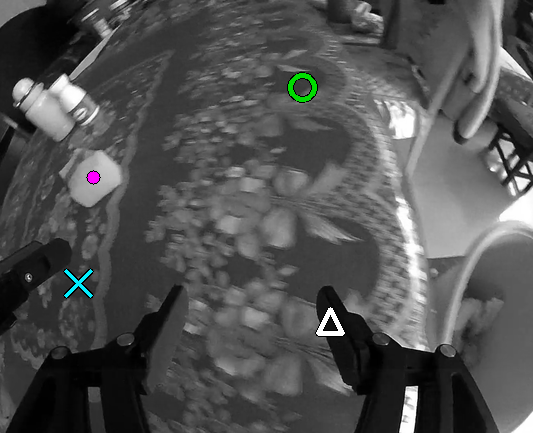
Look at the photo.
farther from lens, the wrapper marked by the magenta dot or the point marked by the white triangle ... the wrapper marked by the magenta dot
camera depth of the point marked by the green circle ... 239mm
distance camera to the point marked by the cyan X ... 198mm
